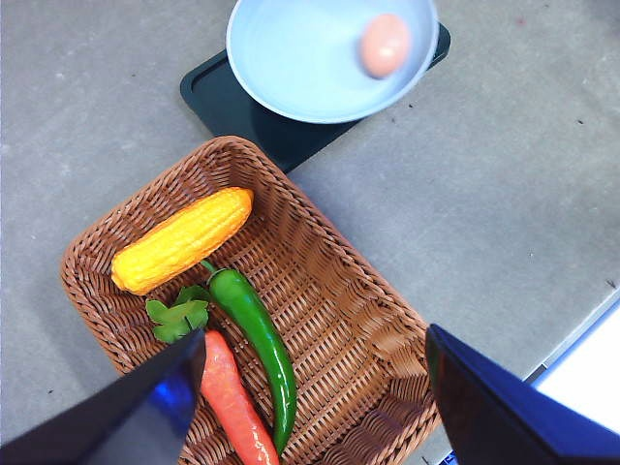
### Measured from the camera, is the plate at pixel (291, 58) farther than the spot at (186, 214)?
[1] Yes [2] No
1

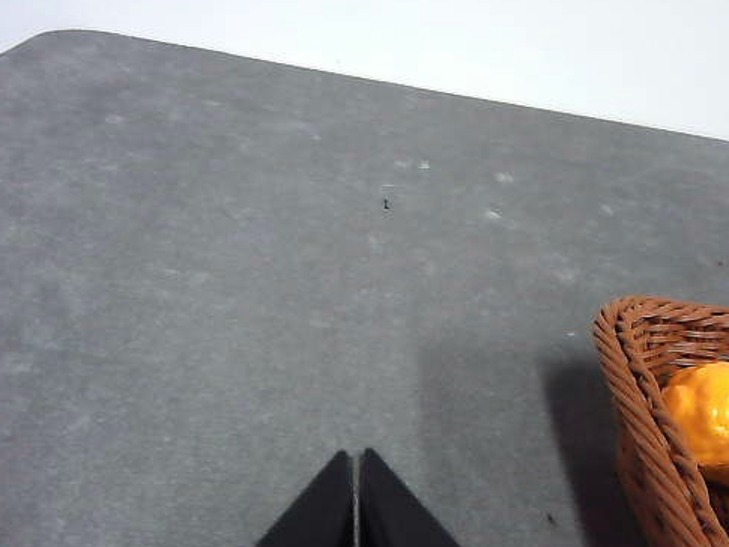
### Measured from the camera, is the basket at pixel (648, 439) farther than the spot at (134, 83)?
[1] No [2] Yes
1

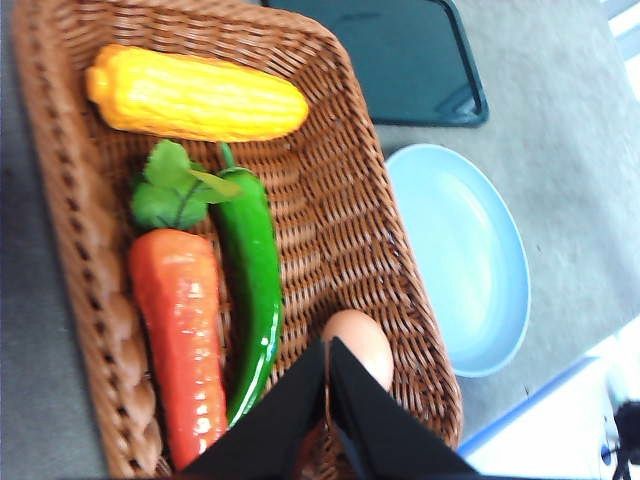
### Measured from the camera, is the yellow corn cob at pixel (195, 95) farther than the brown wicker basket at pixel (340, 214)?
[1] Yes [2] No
2

